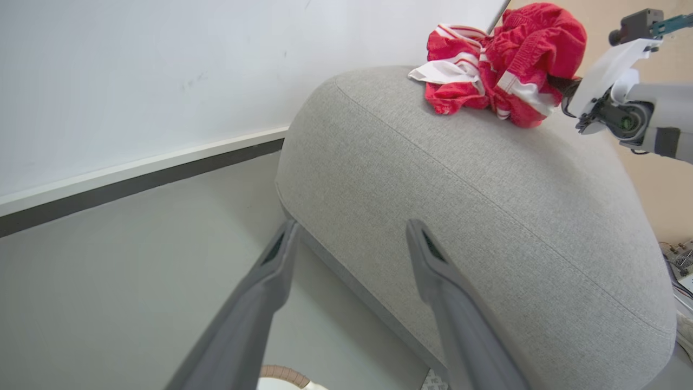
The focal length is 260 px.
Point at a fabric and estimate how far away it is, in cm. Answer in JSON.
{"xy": [484, 71], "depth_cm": 36.1}
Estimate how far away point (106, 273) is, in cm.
39.2
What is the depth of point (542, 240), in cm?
27.2
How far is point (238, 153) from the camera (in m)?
0.64
